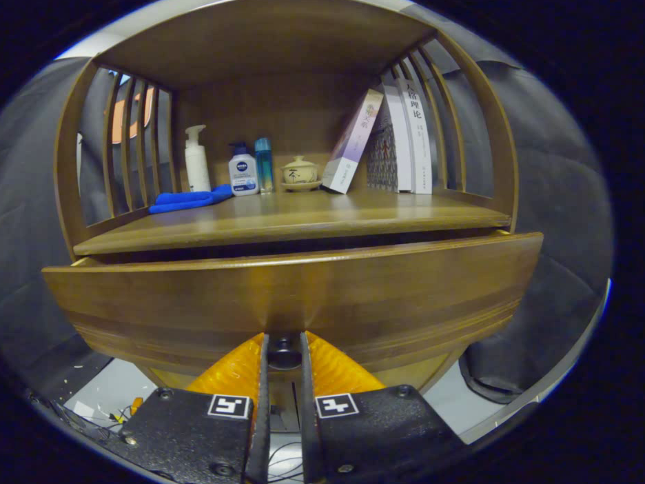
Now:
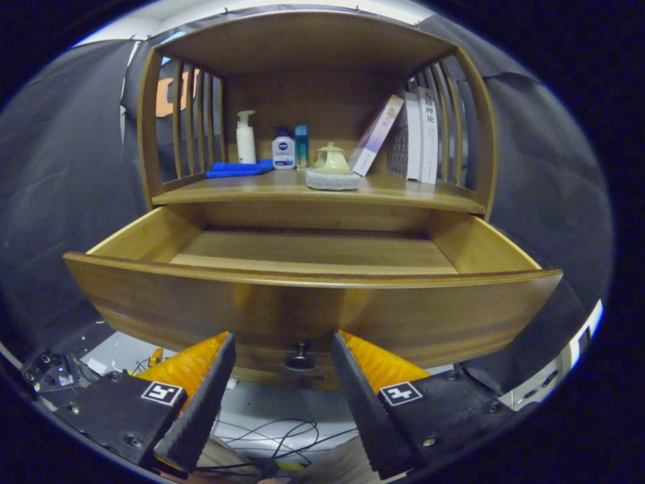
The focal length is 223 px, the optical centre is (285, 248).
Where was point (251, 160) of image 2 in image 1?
[205, 188]
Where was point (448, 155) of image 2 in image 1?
[446, 155]
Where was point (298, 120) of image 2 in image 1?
[259, 133]
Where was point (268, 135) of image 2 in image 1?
[223, 155]
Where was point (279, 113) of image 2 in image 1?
[237, 128]
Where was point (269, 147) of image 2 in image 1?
[225, 170]
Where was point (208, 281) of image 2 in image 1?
moved
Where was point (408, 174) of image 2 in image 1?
[399, 185]
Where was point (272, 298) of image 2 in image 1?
moved
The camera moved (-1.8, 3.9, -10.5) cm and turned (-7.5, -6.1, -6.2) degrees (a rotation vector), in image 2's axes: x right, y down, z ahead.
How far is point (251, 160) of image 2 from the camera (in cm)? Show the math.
Match in image 1: (205, 188)
Lens distortion: too large to triangulate
Estimated depth ≈ 51.9 cm
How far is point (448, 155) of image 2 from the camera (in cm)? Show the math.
Match in image 1: (446, 155)
Lens distortion: too large to triangulate
Estimated depth ≈ 31.2 cm
